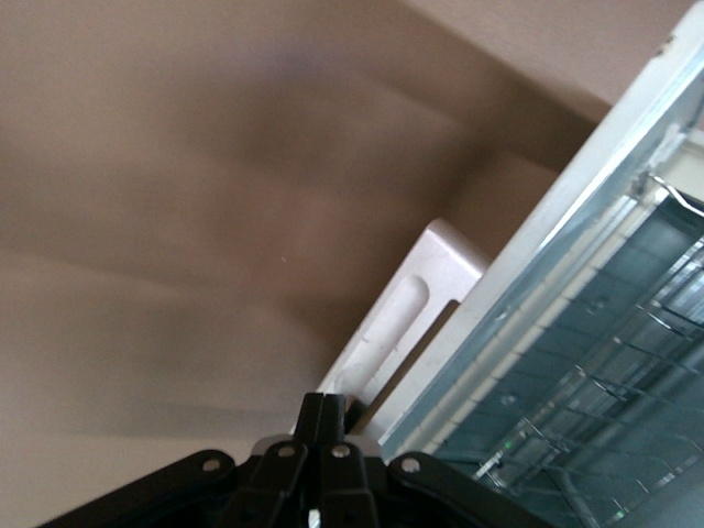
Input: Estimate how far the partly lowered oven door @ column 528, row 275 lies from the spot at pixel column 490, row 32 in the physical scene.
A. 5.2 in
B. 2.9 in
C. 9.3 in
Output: A.
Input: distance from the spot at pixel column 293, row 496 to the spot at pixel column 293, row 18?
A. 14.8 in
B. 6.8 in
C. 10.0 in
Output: B.
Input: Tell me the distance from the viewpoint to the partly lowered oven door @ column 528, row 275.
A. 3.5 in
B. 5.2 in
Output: B.
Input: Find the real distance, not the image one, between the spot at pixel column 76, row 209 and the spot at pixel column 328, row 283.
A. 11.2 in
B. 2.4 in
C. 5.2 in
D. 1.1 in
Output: C.
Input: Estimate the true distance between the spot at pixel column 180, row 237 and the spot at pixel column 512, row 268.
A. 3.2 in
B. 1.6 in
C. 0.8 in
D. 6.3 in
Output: D.
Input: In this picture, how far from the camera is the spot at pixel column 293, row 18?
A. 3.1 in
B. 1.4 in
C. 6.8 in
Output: C.
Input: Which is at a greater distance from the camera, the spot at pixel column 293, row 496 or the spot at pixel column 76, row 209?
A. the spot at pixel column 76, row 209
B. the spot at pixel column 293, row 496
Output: A.
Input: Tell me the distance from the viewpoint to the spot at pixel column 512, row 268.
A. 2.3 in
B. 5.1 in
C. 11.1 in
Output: B.
